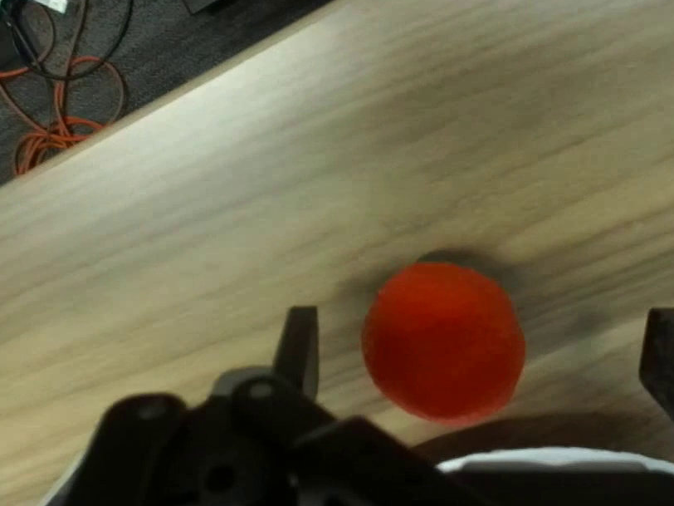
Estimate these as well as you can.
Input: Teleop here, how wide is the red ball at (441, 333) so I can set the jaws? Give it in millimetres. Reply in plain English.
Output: Width-wise, the red ball at (441, 333) comes in at 43 mm.
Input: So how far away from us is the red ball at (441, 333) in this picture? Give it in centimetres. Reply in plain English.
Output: The red ball at (441, 333) lies at roughly 15.1 cm from the camera.
